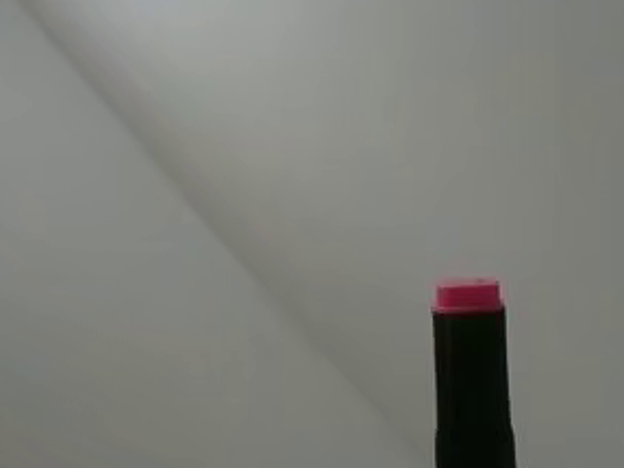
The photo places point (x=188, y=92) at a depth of 72.8 centimeters.
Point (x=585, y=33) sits 29.7 centimeters from the camera.
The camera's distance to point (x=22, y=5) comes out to 96.9 centimeters.
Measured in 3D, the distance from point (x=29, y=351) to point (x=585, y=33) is 73.1 centimeters.
